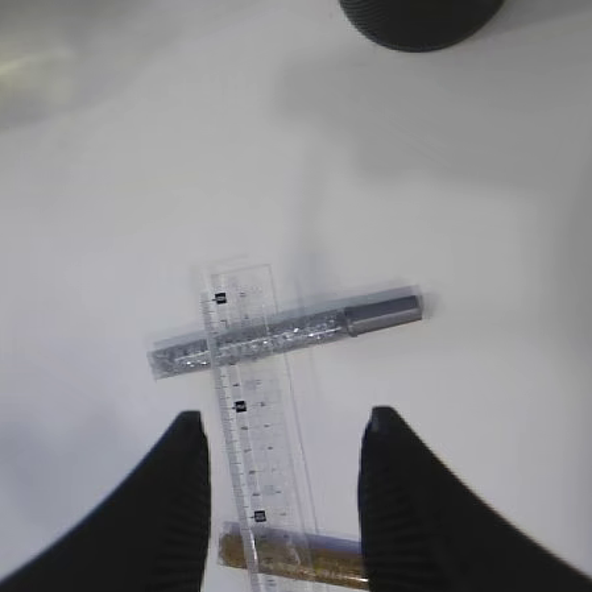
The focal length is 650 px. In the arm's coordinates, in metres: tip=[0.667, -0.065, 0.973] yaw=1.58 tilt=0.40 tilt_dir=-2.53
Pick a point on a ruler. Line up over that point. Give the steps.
Ruler: at (252, 383)
Spot straight below the gripper: (362, 310)
Offset right in the image ≈ -0.053 m
Offset up in the image ≈ -0.037 m
Image right, in the arm's axes = (cos(yaw), sin(yaw)) = (cos(1.58), sin(1.58)) = (-0.009, 1.000)
Image up, in the arm's axes = (-sin(yaw), cos(yaw)) = (-1.000, -0.009)
Move = offset right × image right + offset up × image up = -0.053 × (-0.009, 1.000) + (-0.037) × (-1.000, -0.009) = (0.037, -0.053) m
New position = tip + move = (0.667, -0.065) + (0.037, -0.053) = (0.704, -0.118) m
Length of the move = √(0.037² + (-0.053)²) = 0.065 m
Lined up before the move (within 0.02 m)? 0.065 ≥ 0.02, so no
